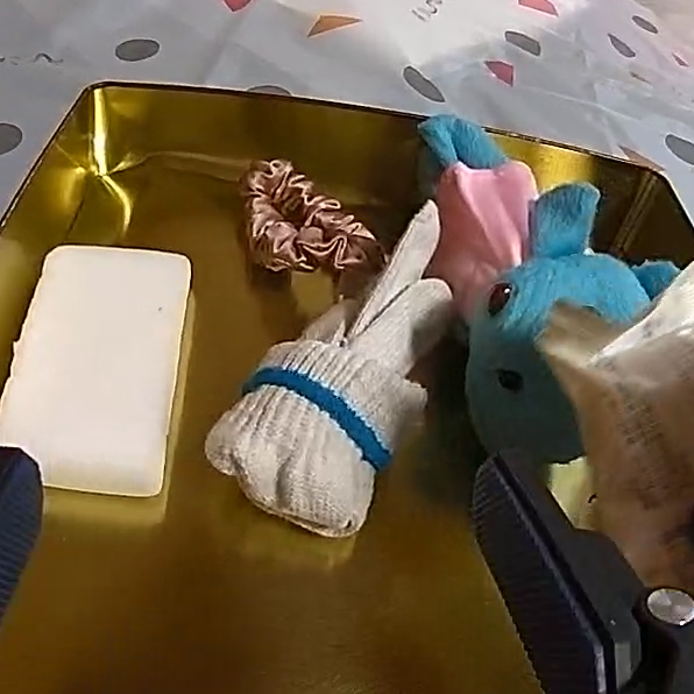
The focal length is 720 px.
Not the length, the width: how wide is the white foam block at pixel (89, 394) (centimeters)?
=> 5.8 cm
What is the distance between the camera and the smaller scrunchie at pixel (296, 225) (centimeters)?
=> 29.5 cm
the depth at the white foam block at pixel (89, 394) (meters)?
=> 0.233 m
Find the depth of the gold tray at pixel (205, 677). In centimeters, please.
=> 18.6 cm
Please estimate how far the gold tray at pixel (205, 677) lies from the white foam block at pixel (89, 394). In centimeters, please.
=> 10.0 cm
